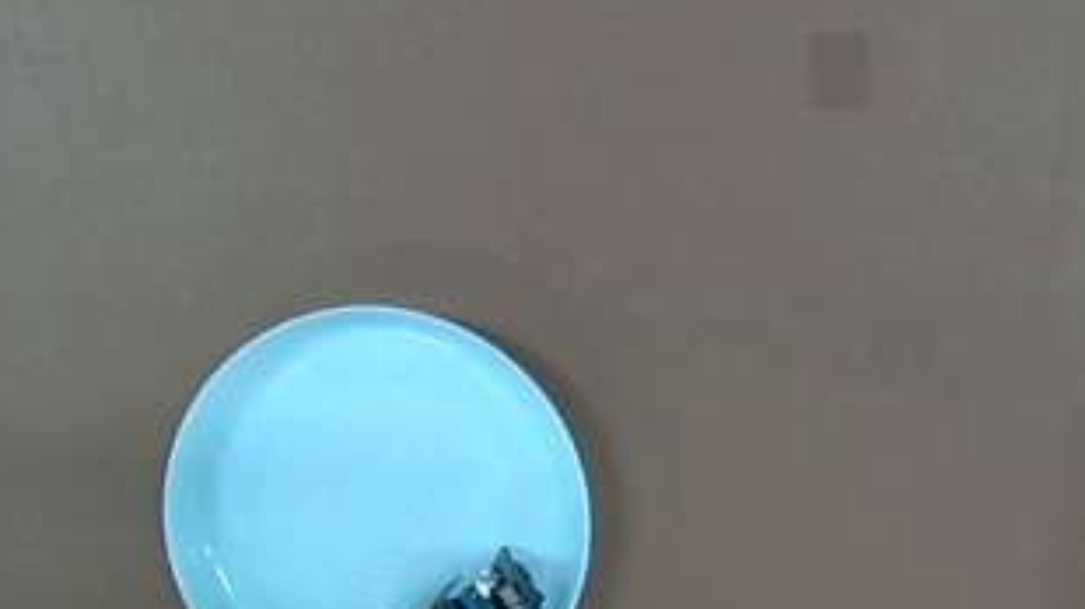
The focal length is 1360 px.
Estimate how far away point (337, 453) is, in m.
0.601
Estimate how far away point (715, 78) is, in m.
0.570
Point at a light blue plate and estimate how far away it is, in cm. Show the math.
Location: (372, 449)
Edges: (166, 519), (589, 519)
Size in pixels = 589 - 166 = 423 px
Actual size ≈ 18.6 cm
Distance from the camera = focal length * actual size / size in pixels = 1360 * 18.6 / 423 = 59.8 cm
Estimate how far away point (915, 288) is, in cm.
57.9
